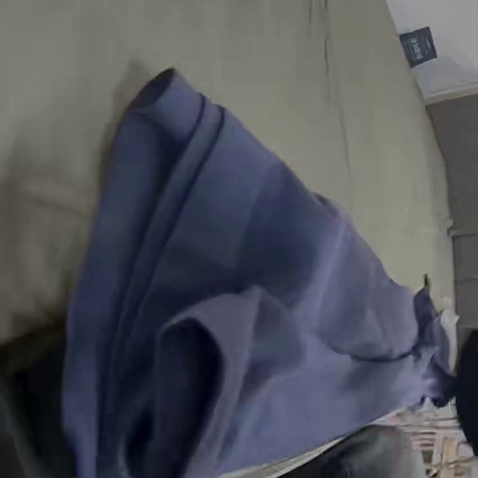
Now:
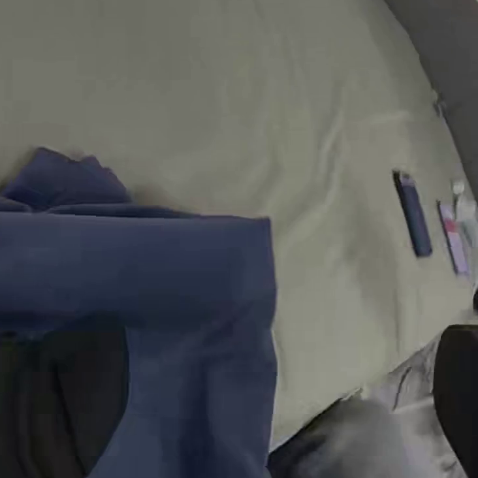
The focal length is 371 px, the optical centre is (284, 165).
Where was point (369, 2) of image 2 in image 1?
[425, 125]
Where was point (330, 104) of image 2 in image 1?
[412, 215]
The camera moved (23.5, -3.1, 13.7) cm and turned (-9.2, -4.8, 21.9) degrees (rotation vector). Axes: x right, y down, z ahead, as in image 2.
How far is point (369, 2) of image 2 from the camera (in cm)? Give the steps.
In image 1: (425, 125)
Lens distortion: too large to triangulate
Estimated depth ≈ 106.2 cm
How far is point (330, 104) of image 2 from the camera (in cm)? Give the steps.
In image 1: (412, 215)
Lens distortion: too large to triangulate
Estimated depth ≈ 52.4 cm
